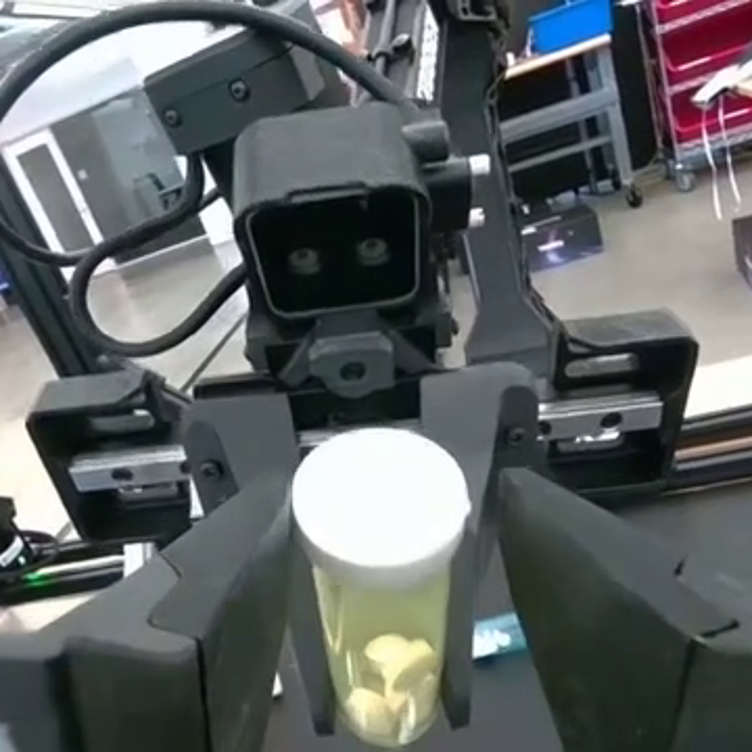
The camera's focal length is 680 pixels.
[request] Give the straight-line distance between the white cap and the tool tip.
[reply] roughly 7 mm
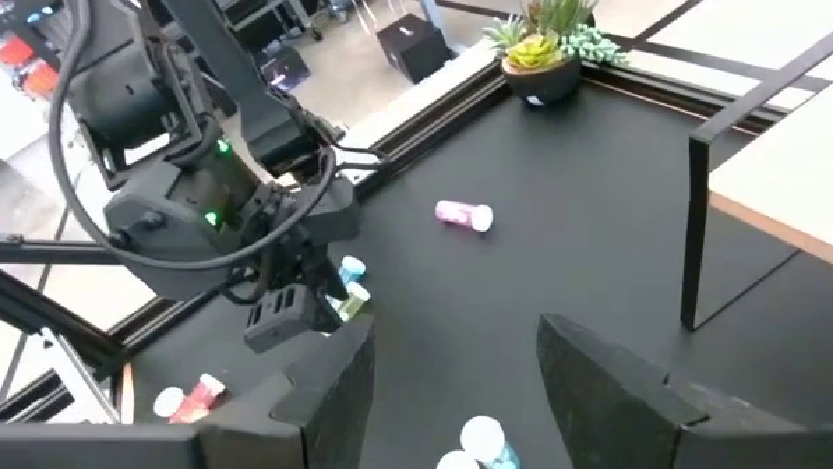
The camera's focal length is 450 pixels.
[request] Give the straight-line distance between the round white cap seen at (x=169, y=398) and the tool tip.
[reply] roughly 424 mm
